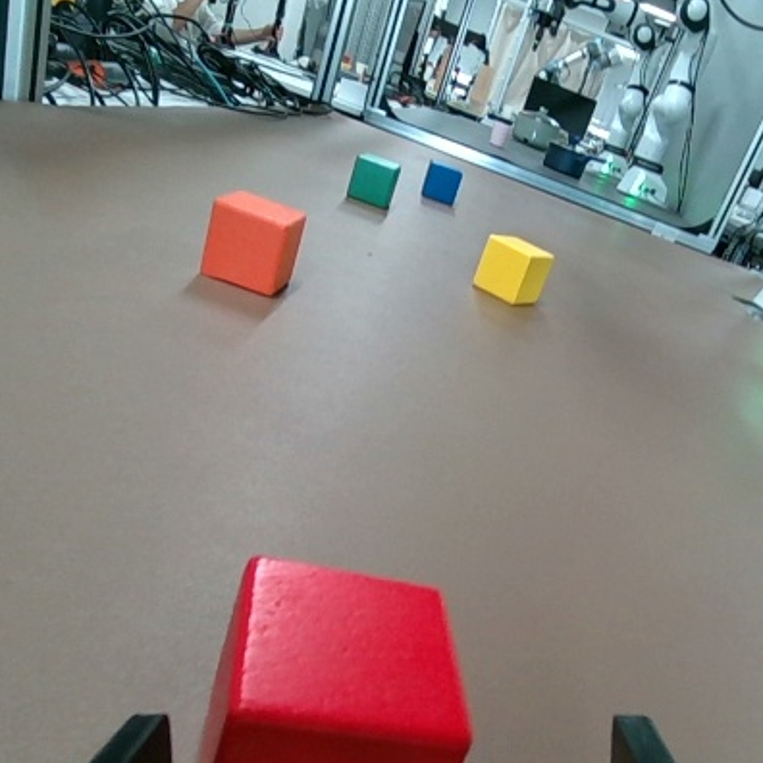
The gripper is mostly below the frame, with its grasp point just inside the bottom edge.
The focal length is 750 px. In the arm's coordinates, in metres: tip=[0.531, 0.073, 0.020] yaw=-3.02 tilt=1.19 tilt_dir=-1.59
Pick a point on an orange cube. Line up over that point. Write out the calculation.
Orange cube: at (251, 232)
Going straight down, the gripper lands at: (392, 733)
Offset right in the picture: about -0.110 m
Offset up in the picture: about 0.365 m
Picture right, in the arm's axes = (cos(yaw), sin(yaw)) = (cos(-3.02), sin(-3.02)) = (-0.993, -0.121)
Picture up, in the arm's axes = (-sin(yaw), cos(yaw)) = (0.121, -0.993)
Move = offset right * picture right + offset up * picture up = -0.110 * (-0.993, -0.121) + 0.365 * (0.121, -0.993) = (0.153, -0.349) m
Goal = tip + move = (0.531, 0.073) + (0.153, -0.349) = (0.684, -0.276) m
Length of the move = sqrt(0.153^2 + (-0.349)^2) = 0.381 m
Lined up before moving (within 0.02 m)? 0.381 >= 0.02, so no
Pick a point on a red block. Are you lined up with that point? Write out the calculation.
Red block: at (338, 736)
Going straight down, the gripper lands at: (392, 733)
Offset right in the picture: about -0.014 m
Offset up in the picture: about -0.014 m
Picture right, in the arm's axes = (cos(yaw), sin(yaw)) = (cos(-3.02), sin(-3.02)) = (-0.993, -0.121)
Picture up, in the arm's axes = (-sin(yaw), cos(yaw)) = (0.121, -0.993)
Move = offset right * picture right + offset up * picture up = -0.014 * (-0.993, -0.121) + (-0.014) * (0.121, -0.993) = (0.012, 0.016) m
Goal = tip + move = (0.531, 0.073) + (0.012, 0.016) = (0.543, 0.089) m
Length of the move = sqrt(0.012^2 + 0.016^2) = 0.02000 m
Lined up (within 0.02 m)? 0.02000 >= 0.02, so no
